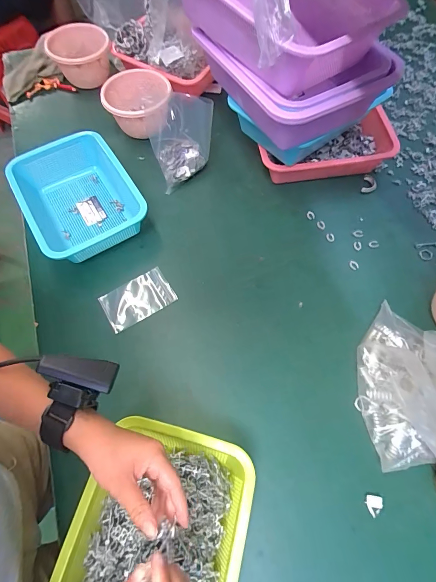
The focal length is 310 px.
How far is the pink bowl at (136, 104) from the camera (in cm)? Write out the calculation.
Opposite edges: (100, 94), (171, 94)
True span ~ 16.2 cm
Apparent span = 171 - 100 = 71 px
Distance = focal length * true span / apparent span = 310 * 16.2 / 71 = 70.7 cm
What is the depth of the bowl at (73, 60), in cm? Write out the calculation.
Opposite edges: (79, 22), (79, 88)
True span ~ 16.2 cm
Apparent span = 88 - 22 = 66 px
Distance = focal length * true span / apparent span = 310 * 16.2 / 66 = 76.1 cm
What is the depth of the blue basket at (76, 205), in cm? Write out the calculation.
Opposite edges: (49, 142), (104, 251)
True span ~ 24.0 cm
Apparent span = sqrt((104 - 49)**2 + (251 - 142)**2) = 122 px
Distance = focal length * true span / apparent span = 310 * 24.0 / 122 = 61.0 cm
